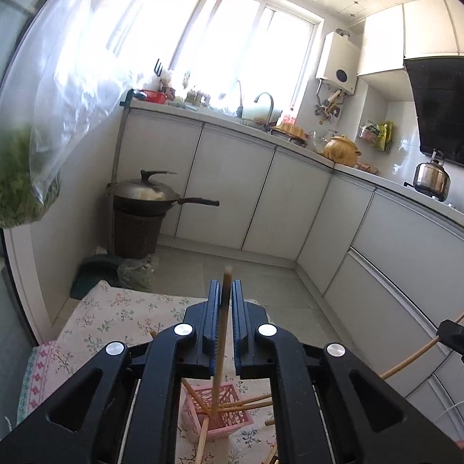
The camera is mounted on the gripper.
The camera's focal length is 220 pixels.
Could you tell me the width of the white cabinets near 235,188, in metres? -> Approx. 0.387 m
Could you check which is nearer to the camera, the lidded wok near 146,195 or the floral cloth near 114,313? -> The floral cloth
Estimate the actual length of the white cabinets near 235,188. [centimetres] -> Approx. 63.4 cm
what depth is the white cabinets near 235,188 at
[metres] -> Approx. 1.175 m
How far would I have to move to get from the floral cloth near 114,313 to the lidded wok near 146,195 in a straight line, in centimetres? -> Approx. 53.9 cm
